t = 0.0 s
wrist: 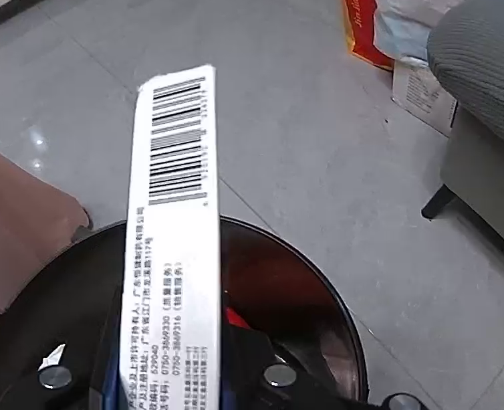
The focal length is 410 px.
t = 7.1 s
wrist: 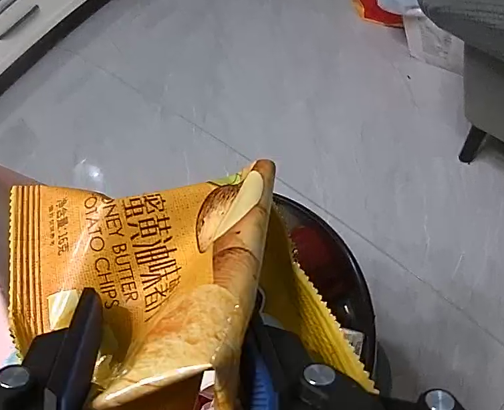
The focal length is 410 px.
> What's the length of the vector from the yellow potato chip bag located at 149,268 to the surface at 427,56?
Around 90.3cm, point to point.
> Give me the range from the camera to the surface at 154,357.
Roughly 9.1cm.
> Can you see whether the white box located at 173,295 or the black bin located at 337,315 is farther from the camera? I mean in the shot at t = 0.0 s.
The black bin sits farther back.
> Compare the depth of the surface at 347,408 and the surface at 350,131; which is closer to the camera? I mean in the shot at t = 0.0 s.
The nearer one is the surface at 347,408.
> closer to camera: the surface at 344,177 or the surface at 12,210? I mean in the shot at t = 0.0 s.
The surface at 12,210 is in front.
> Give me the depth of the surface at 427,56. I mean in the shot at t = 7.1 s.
Depth: 83.0cm.
